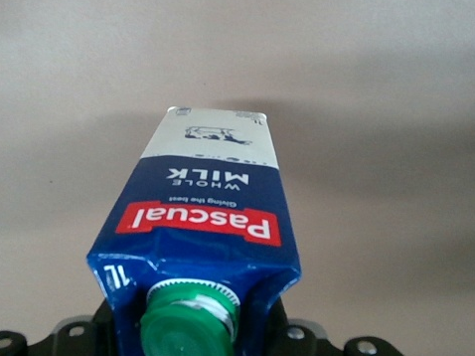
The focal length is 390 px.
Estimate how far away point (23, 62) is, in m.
0.403
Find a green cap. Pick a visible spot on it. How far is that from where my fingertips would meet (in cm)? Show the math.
Where the fingertips would meet: pixel (195, 312), depth ≈ 16.4 cm
Green cap: pixel (191, 320), depth ≈ 11.6 cm
Forward = object depth − fingertip depth = 11.6 − 16.4 = -4.8 cm
Right of the fingertips ≈ 0.2 cm
Down from the fingertips ≈ -1.5 cm
Straight-line distance = √(forward² + right² + down²) = √((-4.8)² + 0.2² + (-1.5)²) = 5.0 cm
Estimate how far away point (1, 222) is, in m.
0.455
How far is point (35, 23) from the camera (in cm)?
39.2
